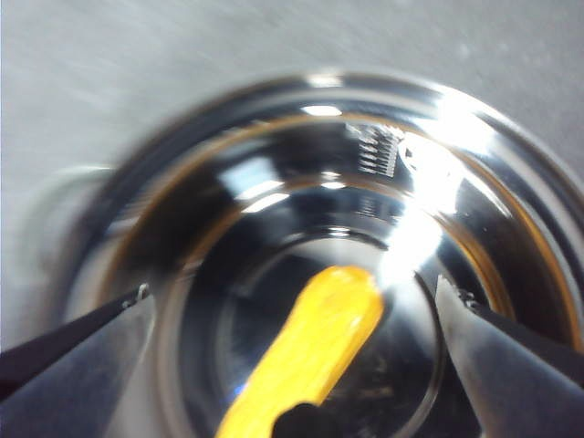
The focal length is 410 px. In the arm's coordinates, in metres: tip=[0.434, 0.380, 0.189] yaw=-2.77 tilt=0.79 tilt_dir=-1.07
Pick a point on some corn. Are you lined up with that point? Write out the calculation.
Corn: at (306, 351)
Where the gripper would land, going straight down: (316, 330)
Gap right in the image ≈ -0.005 m
Gap up in the image ≈ -0.010 m
Image right, in the arm's axes = (cos(yaw), sin(yaw)) = (cos(-2.77), sin(-2.77)) = (-0.932, -0.363)
Image up, in the arm's axes = (-sin(yaw), cos(yaw)) = (0.363, -0.932)
Move = gap right · image right + gap up · image up = -0.005 · (-0.932, -0.363) + (-0.010) · (0.363, -0.932) = (0.001, 0.011) m
Goal = tip + move = (0.434, 0.380) + (0.001, 0.011) = (0.435, 0.391) m
Distance to move = √(0.001² + 0.011²) = 0.011 m
Lined up (within 0.02 m)? 0.011 < 0.02, so yes
